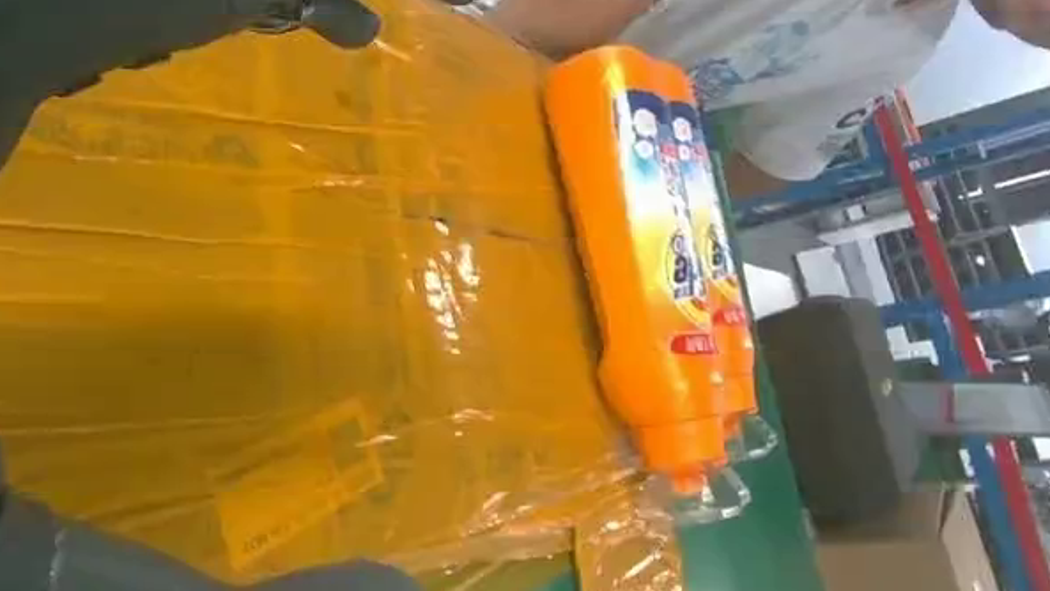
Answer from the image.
Q1. What does the bottle at (609, 112) measure across?
Options: 0.045 meters | 0.067 meters
A1. 0.067 meters

Q2. The bottle at (609, 112) — depth?
Options: 0.228 meters | 0.490 meters
A2. 0.490 meters

Q3. Measure longest side of the bottle at (609, 112).
Options: 0.053 meters | 0.280 meters | 0.093 meters | 0.161 meters
A3. 0.280 meters

